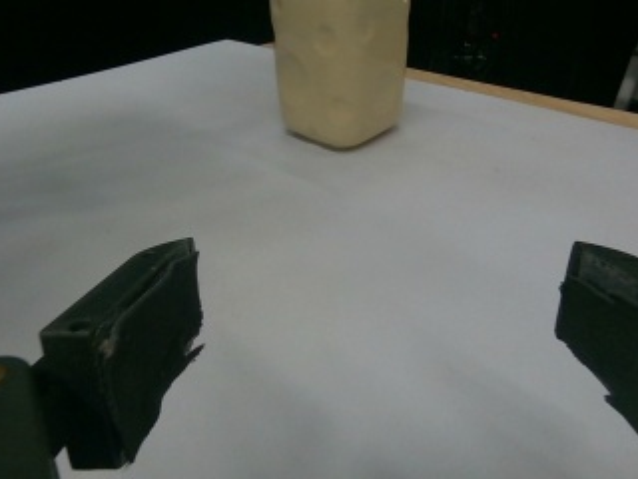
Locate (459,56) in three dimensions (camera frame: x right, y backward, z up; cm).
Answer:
(56.1, -170.0, 72.7)

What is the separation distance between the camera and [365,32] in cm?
29.0

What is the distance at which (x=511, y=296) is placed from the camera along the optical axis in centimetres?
20.7

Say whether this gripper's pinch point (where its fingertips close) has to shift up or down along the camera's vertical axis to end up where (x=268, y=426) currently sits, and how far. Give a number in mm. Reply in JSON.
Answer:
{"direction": "down", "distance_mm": 63}

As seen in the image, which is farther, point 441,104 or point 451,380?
point 441,104

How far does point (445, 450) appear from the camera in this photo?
0.150m

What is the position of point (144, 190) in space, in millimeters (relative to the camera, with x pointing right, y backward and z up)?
(-121, -306, 34)

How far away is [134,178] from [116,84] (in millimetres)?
250

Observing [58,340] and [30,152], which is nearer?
[58,340]

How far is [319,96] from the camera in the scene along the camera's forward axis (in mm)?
316

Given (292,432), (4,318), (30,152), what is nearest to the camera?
(292,432)

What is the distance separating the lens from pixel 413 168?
0.314 meters

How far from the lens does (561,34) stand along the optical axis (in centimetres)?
143.3

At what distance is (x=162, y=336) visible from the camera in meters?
0.077

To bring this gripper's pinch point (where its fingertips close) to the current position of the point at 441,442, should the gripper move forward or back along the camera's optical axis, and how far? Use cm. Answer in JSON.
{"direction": "forward", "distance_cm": 4.0}

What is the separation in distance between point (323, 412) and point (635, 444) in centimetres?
11.0

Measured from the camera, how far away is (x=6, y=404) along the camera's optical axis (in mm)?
56

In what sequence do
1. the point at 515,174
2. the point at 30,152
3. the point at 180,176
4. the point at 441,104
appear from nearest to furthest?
the point at 515,174, the point at 180,176, the point at 30,152, the point at 441,104

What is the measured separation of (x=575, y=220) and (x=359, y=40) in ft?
0.589

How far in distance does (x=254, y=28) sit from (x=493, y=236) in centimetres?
72.5

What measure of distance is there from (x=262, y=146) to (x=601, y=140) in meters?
0.272

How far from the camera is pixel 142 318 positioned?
7.1 cm

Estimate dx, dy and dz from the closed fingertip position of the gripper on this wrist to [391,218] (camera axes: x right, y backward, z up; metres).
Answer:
(0.032, -0.153, 0.019)

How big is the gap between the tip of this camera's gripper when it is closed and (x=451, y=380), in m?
0.088

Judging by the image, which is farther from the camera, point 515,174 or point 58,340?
point 515,174

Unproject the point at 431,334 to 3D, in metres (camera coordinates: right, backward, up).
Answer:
(0.050, -0.192, -0.042)

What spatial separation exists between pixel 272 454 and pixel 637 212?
9.90 inches
